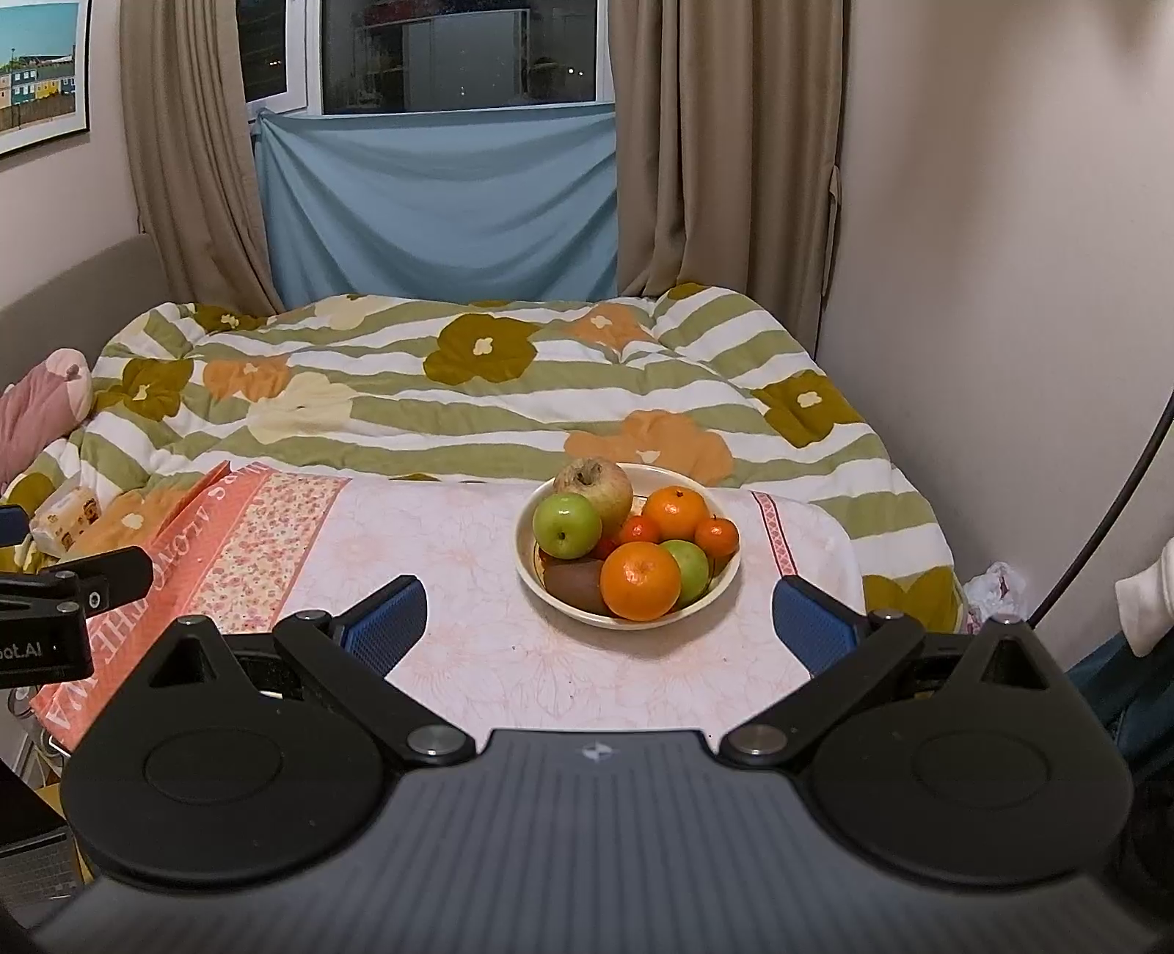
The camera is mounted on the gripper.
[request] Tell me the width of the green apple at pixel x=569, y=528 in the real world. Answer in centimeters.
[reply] 5.5 cm
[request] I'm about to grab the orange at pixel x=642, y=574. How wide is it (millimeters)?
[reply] 59 mm
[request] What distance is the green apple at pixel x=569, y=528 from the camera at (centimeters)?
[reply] 41.8 cm
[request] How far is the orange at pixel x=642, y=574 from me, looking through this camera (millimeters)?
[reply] 381 mm
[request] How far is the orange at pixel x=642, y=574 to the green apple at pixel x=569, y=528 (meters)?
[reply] 0.071 m
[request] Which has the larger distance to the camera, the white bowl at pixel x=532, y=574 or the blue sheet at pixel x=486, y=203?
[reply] The blue sheet
